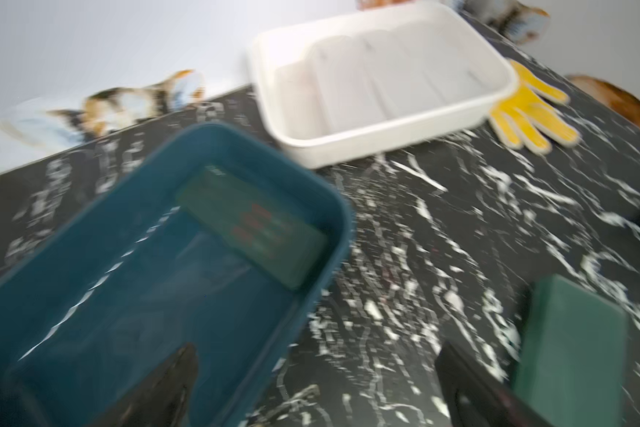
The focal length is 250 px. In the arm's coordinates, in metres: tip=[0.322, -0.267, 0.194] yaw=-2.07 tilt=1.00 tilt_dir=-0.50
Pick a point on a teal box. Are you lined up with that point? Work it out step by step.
Teal box: at (90, 236)
Where the gripper would land if lowered straight down: (320, 363)
Offset right in the image ≈ -0.253 m
Offset up in the image ≈ 0.114 m
Image right, in the arm's axes = (cos(yaw), sin(yaw)) = (cos(-2.07), sin(-2.07)) = (-0.479, -0.878)
Image up, in the arm's axes = (-sin(yaw), cos(yaw)) = (0.878, -0.479)
Move = offset right × image right + offset up × image up = -0.253 × (-0.479, -0.878) + 0.114 × (0.878, -0.479) = (0.221, 0.168) m
New position = tip + move = (0.322, -0.267) + (0.221, 0.168) = (0.543, -0.099) m
Distance to move = √(0.221² + 0.168²) = 0.278 m
Lined up (within 0.02 m)? 0.278 ≥ 0.02, so no
